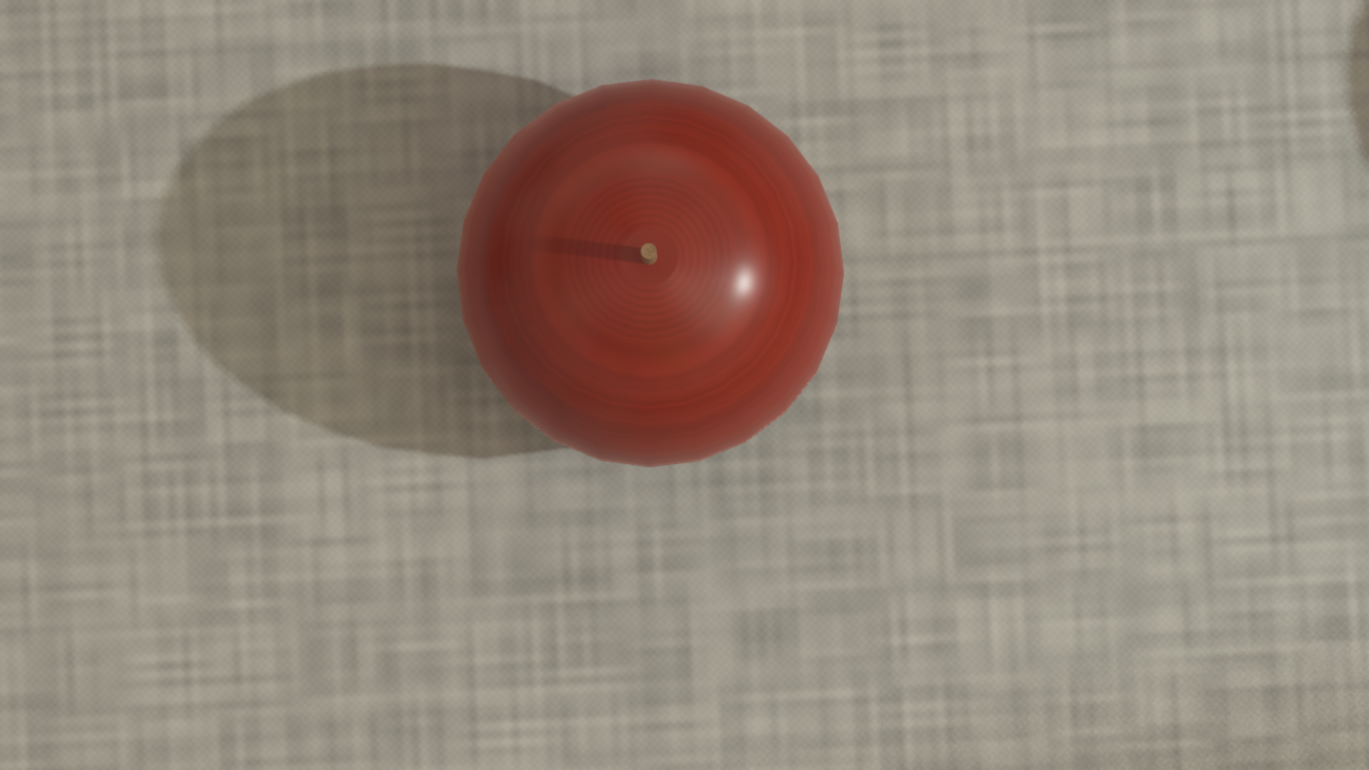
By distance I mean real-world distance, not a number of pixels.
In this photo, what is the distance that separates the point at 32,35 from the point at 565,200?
114mm

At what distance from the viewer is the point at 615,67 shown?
0.953 metres

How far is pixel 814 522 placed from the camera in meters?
0.947

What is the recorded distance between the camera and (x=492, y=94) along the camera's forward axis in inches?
37.51

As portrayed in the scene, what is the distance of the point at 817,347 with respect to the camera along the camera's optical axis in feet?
2.988

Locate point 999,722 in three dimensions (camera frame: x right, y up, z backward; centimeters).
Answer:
(5.4, -5.8, -94.5)

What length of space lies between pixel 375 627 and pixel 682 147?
107mm

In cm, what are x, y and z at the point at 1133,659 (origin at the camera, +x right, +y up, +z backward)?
(7.7, -4.7, -94.6)

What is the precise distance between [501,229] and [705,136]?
0.036 m

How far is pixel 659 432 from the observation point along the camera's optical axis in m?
0.903

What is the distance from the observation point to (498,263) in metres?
0.901

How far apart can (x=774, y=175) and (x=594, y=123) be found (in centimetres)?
3.1

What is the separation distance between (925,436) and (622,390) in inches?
2.89

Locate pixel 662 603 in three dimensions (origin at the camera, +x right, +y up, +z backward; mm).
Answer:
(-4, -37, -946)

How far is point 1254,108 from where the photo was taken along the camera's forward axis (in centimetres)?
95.2

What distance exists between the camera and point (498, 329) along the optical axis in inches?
35.56

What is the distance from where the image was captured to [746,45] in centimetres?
95.3

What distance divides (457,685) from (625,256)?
0.095 m
